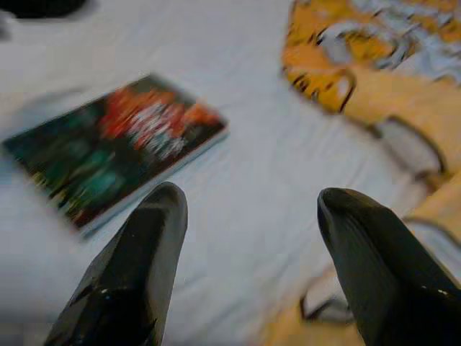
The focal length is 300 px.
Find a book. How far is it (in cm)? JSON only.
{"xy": [103, 154], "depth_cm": 31.8}
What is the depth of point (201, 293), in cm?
26.4
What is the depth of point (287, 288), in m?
0.27
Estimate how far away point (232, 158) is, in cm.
34.7
